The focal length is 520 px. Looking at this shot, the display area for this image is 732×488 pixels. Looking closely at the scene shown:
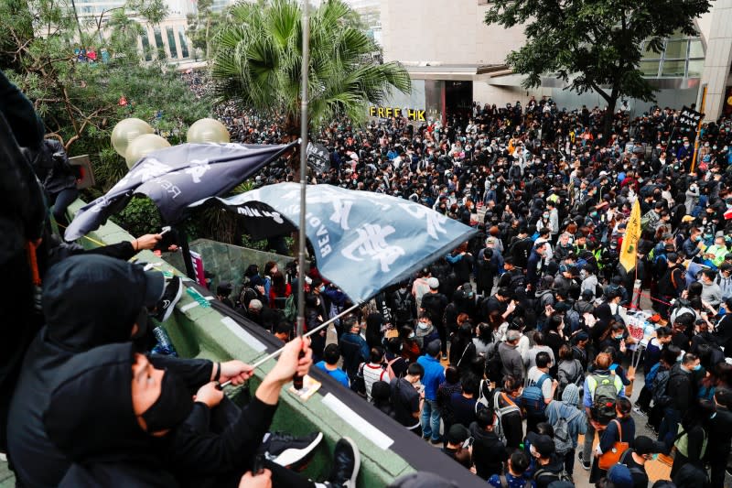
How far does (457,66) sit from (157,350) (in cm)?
2735

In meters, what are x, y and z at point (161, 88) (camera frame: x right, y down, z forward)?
(-4.63, -3.52, 11.69)

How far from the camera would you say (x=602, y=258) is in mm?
8906

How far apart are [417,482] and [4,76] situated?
7.93ft

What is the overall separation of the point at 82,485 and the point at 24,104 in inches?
70.4

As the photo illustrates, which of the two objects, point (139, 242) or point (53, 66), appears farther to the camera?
point (53, 66)

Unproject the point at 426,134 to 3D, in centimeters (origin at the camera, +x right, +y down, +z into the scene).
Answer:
(261, -471, 2217)

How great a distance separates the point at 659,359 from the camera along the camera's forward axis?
599cm

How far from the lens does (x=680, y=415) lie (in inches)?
201

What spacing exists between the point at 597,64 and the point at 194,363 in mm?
17651

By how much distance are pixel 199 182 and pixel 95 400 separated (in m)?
3.26

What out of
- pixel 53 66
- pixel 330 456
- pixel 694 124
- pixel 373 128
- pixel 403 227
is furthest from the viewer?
pixel 373 128

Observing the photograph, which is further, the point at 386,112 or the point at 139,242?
the point at 386,112

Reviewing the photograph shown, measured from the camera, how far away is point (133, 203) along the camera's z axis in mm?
10383

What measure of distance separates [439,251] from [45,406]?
2389mm

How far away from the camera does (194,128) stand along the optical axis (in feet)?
23.1

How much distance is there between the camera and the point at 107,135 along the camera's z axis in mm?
11031

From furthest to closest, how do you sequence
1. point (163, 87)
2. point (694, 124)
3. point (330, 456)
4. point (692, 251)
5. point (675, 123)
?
point (675, 123) > point (694, 124) > point (163, 87) > point (692, 251) > point (330, 456)

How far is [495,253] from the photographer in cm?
887

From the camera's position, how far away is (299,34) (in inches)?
338

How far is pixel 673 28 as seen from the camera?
16.9 meters

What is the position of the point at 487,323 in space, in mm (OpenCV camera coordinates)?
(1547, 1016, 6594)

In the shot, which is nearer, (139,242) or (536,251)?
(139,242)
